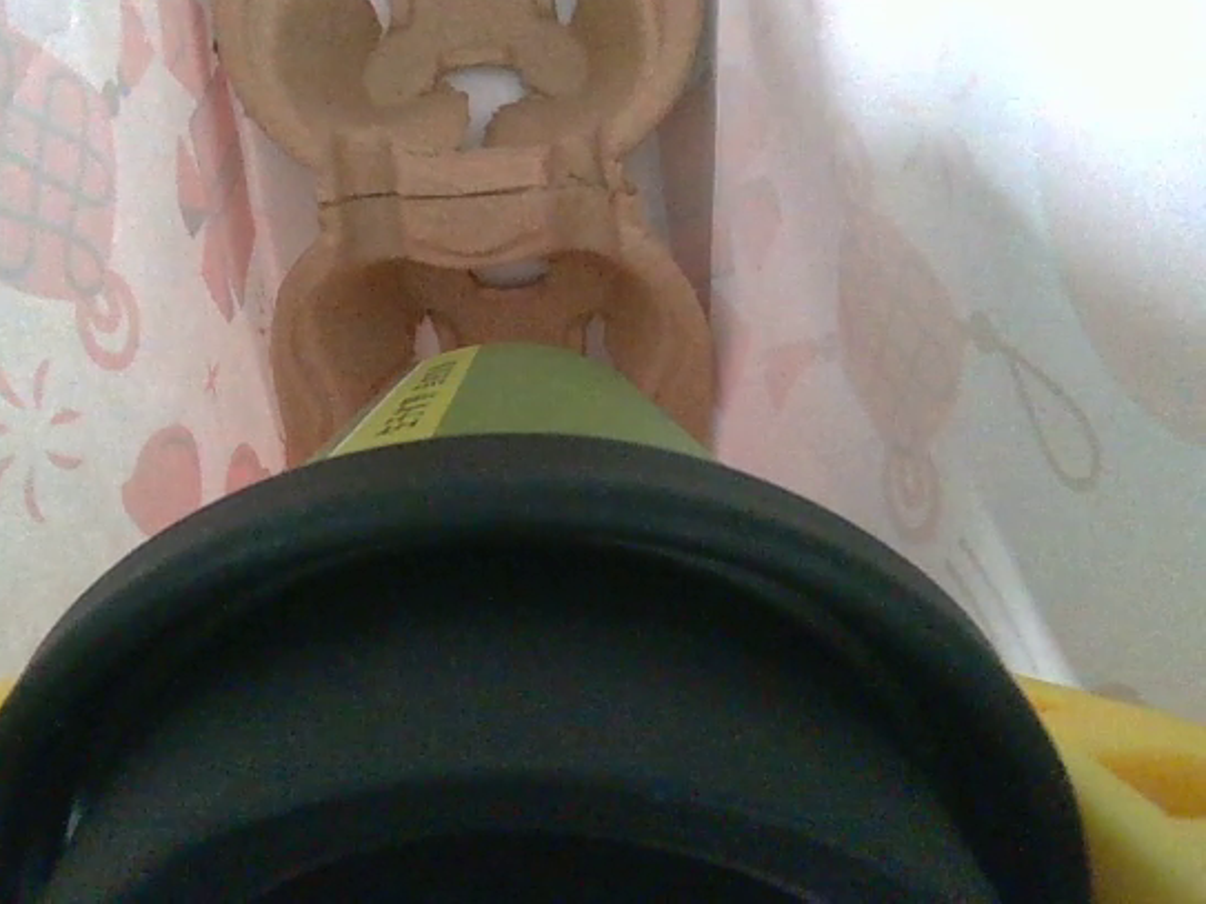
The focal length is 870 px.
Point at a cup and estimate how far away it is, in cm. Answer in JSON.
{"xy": [516, 660], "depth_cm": 5.3}
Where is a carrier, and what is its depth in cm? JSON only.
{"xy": [451, 129], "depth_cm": 20.5}
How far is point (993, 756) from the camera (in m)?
0.062
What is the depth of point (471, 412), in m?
0.092
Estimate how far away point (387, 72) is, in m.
0.214
